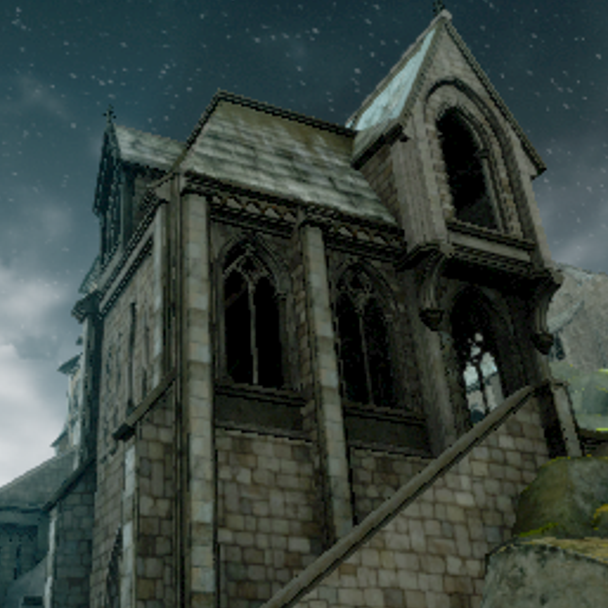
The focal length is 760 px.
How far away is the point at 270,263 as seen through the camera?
1965 centimetres

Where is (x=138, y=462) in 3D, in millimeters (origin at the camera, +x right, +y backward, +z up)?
(-3380, -14782, -3200)

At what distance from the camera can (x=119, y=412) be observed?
2008 centimetres

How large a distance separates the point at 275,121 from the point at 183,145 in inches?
148

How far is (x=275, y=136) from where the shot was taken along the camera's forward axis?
2411 cm

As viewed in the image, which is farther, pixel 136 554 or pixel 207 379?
pixel 207 379

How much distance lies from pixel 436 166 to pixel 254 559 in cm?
1276

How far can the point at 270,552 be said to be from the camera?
15.4 meters

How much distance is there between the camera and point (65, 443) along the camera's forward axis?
137 feet

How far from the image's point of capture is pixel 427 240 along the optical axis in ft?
69.3

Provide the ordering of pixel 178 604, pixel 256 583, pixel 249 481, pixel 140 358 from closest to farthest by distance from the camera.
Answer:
pixel 178 604
pixel 256 583
pixel 249 481
pixel 140 358

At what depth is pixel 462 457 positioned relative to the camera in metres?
16.1

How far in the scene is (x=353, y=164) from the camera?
24.5 m

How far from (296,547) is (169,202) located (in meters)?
8.59

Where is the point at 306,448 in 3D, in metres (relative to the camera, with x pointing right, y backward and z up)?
(-0.07, -17.07, -3.24)

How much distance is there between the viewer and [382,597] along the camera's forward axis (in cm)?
1359

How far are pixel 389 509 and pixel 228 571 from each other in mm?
3364

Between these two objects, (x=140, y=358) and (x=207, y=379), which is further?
(x=140, y=358)

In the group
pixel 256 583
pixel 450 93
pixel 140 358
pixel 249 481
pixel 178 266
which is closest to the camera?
pixel 256 583

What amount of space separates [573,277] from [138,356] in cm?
5408

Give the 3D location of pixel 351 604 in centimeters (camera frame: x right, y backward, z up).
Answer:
(71, -1321, -517)

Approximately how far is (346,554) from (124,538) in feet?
14.5

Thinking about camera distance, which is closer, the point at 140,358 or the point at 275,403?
the point at 275,403
